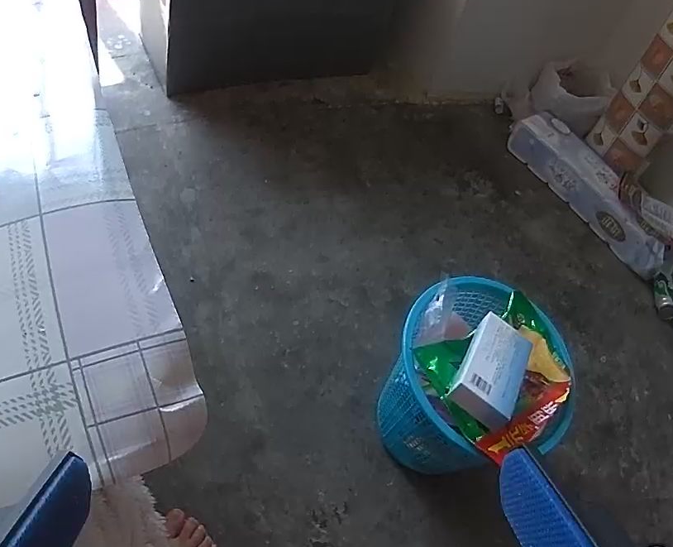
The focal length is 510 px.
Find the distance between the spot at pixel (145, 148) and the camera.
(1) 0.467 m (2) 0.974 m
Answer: 2
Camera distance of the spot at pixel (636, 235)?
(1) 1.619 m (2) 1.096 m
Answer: 2
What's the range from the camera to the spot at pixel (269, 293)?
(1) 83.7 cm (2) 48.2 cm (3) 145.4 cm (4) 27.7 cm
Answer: 1
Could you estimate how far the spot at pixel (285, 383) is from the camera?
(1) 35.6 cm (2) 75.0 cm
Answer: 2
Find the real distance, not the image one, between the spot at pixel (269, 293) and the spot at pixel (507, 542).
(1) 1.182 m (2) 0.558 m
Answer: 2
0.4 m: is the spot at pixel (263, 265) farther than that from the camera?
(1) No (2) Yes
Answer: 2
